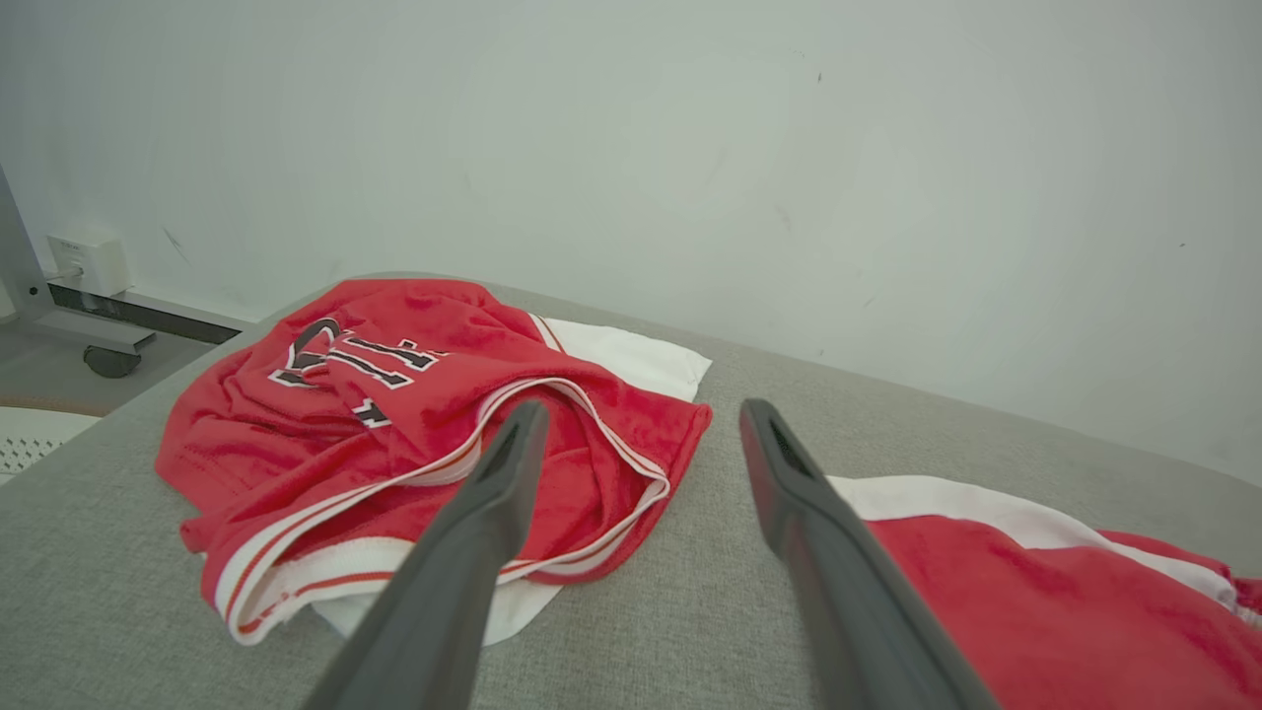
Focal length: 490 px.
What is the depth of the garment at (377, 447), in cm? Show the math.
Real span ≈ 21.5 cm
Edge pixels: (173, 486), (663, 395)
Span in pixels = √((663 − 173)² + (486 − 395)²) = 498 px
Distance from the camera = focal length × real span ÷ span in pixels = 490 × 21.5 ÷ 498 = 21.2 cm
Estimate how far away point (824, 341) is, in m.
0.702
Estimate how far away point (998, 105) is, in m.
0.547
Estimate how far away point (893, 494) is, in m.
0.240
